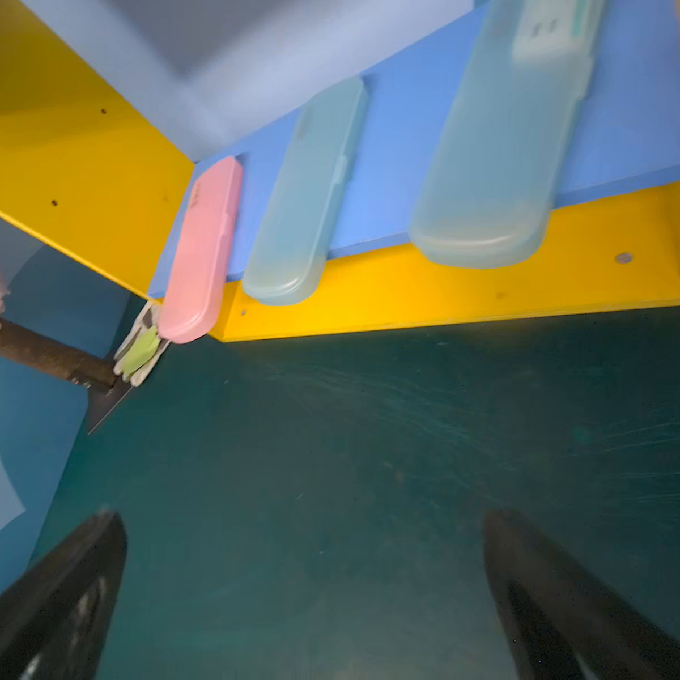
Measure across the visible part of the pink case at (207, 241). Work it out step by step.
Actual size: about 21.8 cm
Endpoints: (182, 343), (228, 157)
Size in the image = sqrt((228 - 182)^2 + (343 - 157)^2) = 192 px
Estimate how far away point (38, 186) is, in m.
0.385
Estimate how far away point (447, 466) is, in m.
0.326
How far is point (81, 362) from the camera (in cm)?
66.7
